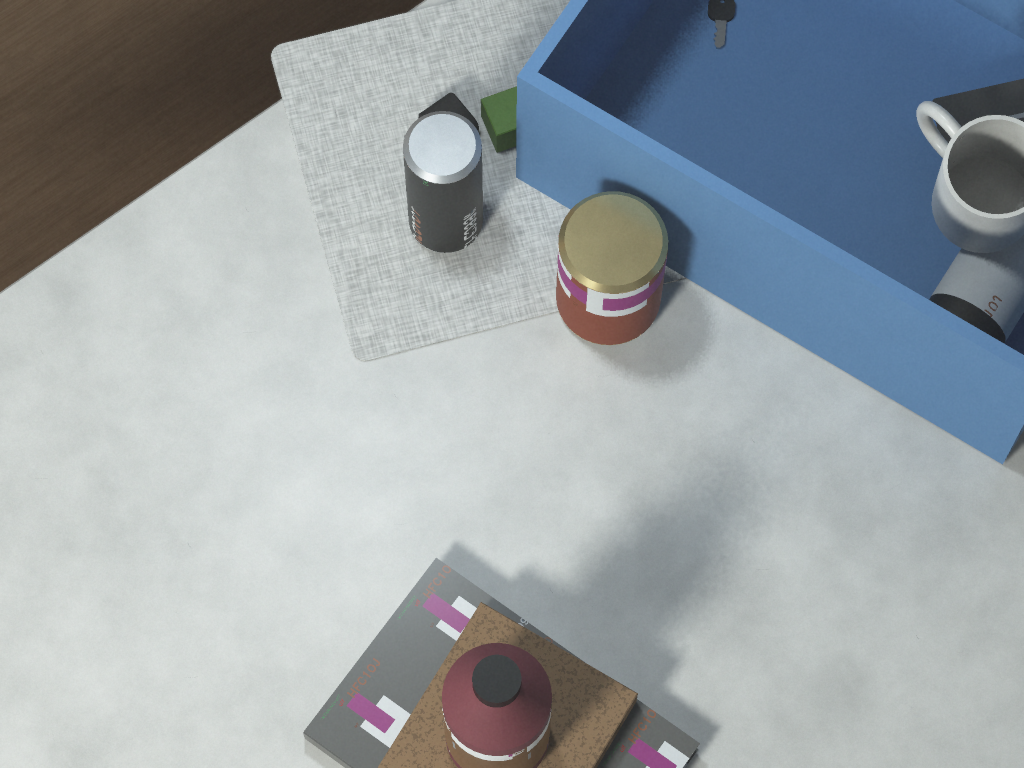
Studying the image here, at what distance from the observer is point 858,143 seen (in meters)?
2.120

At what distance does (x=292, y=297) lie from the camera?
208.5cm

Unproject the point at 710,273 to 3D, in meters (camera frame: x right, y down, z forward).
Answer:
(0.138, -0.077, 2.054)

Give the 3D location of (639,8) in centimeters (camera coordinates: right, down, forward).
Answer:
(9.2, -27.1, 212.8)

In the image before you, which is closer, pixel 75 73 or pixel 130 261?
pixel 130 261

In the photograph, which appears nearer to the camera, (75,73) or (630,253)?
(630,253)

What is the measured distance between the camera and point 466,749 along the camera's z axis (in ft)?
6.066

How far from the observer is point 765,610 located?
79.19 inches

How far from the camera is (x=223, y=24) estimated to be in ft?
9.332

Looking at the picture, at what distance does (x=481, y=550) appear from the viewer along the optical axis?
2.025m

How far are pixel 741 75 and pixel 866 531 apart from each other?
0.351m

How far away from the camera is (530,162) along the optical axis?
207.2 cm

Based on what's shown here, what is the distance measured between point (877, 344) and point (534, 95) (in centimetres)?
28.6

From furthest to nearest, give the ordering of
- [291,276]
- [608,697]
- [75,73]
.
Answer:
[75,73] → [291,276] → [608,697]

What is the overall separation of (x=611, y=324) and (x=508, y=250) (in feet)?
0.367

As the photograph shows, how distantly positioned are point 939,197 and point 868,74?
0.183 metres

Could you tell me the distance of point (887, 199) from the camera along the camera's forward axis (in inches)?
82.89
